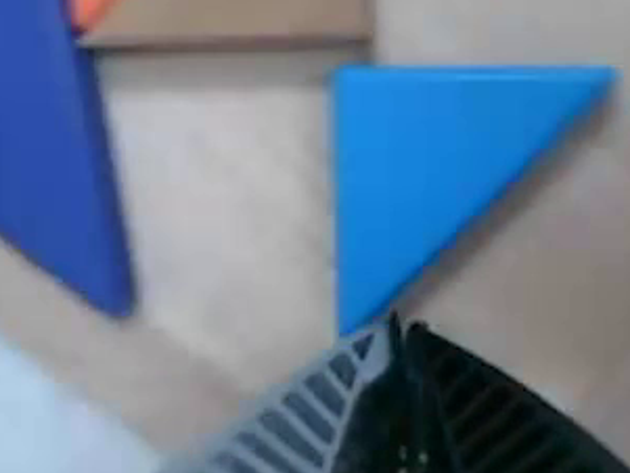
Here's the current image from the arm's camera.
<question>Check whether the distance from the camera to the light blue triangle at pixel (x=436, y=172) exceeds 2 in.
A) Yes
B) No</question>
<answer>A</answer>
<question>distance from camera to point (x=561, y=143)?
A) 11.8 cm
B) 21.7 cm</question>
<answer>A</answer>
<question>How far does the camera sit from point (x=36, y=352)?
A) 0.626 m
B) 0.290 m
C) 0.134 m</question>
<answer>C</answer>
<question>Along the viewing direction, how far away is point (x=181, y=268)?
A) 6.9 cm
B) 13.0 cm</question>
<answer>B</answer>
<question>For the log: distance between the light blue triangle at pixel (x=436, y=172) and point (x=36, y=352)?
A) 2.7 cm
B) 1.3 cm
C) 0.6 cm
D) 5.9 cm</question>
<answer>D</answer>
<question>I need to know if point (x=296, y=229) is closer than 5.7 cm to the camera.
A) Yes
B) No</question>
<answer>B</answer>
